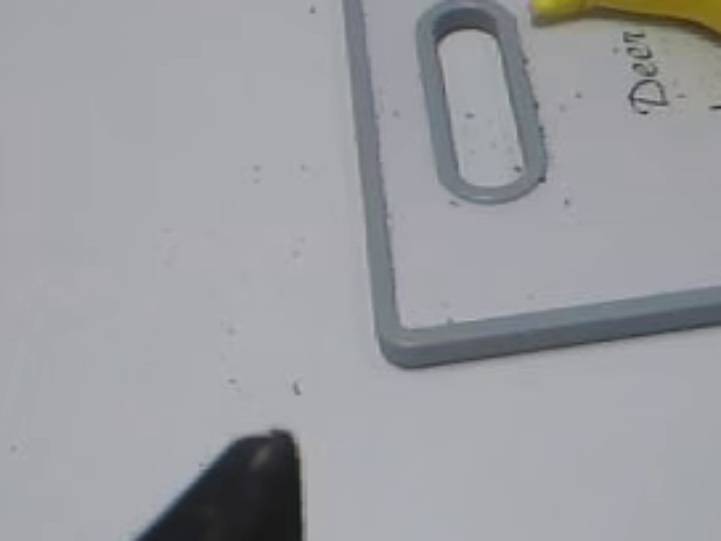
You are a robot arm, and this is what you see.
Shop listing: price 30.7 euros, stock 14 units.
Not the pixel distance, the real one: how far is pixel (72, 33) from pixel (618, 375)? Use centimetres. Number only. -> 27.6
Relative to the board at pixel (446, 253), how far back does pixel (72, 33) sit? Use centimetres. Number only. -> 10.1
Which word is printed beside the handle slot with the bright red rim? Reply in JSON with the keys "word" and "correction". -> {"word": "Deer", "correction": "The rim of the handle slot is grey, not bright red."}
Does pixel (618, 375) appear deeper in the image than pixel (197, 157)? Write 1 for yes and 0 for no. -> 0
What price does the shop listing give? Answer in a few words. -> 30.7 euros
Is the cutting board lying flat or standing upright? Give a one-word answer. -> Flat
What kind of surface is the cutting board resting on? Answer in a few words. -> A plain white, speckled surface
